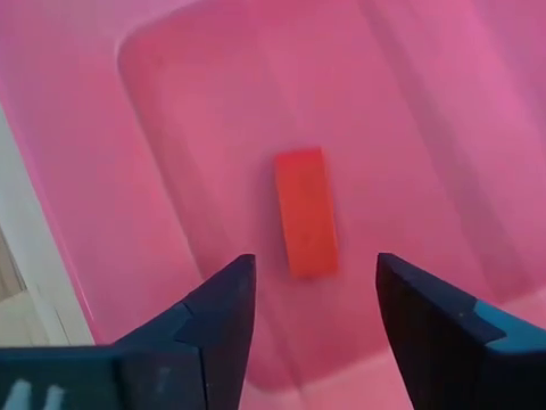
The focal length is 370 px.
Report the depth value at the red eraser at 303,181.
14.6 cm.

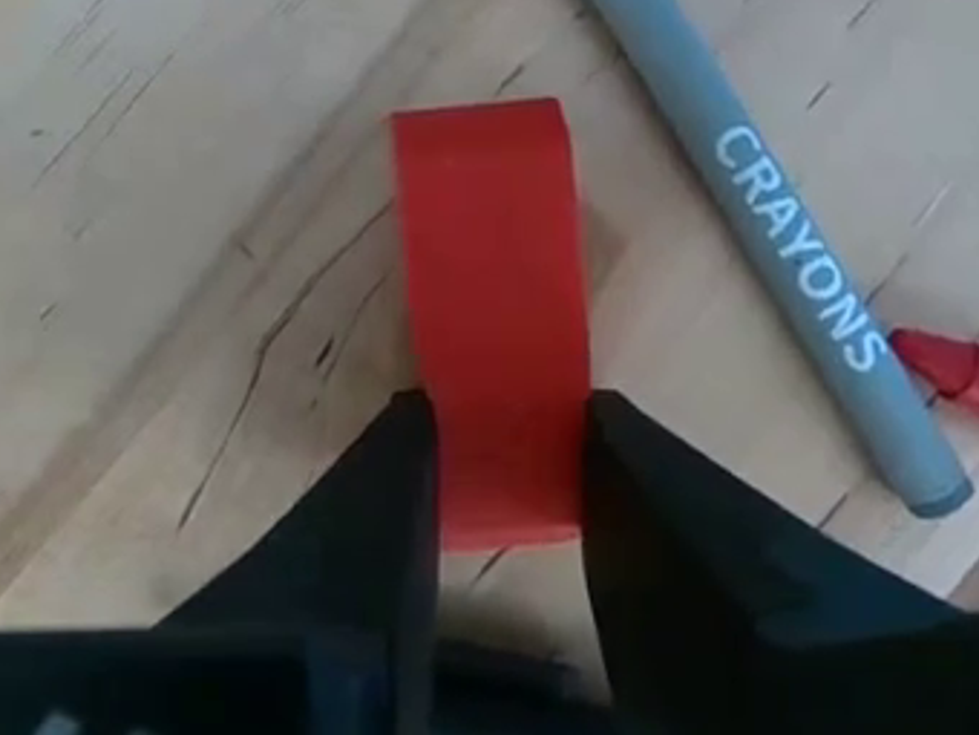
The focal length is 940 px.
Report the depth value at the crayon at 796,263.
9.9 cm.

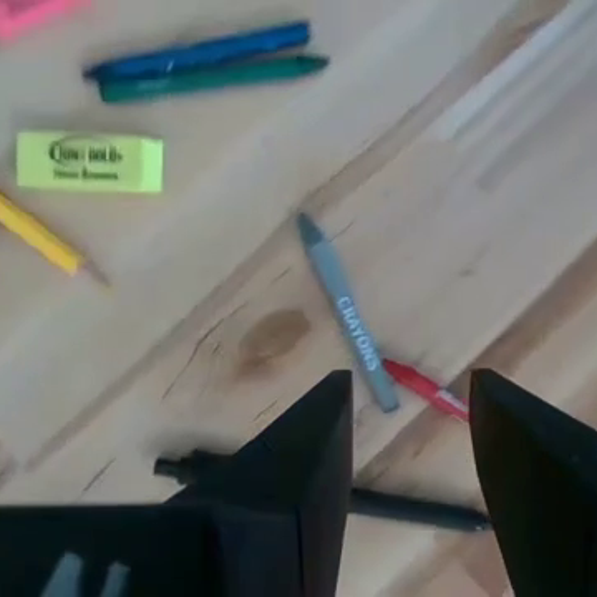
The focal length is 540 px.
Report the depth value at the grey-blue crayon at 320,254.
22.3 cm.

